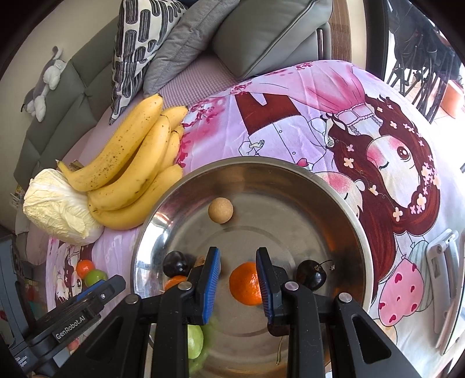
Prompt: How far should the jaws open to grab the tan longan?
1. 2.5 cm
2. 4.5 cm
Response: 1. 2.5 cm

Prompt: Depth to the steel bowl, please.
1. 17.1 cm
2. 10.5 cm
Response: 1. 17.1 cm

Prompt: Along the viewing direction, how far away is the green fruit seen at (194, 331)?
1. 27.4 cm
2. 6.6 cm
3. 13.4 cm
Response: 3. 13.4 cm

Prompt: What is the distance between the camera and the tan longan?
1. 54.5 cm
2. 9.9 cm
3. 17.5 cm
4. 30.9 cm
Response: 3. 17.5 cm

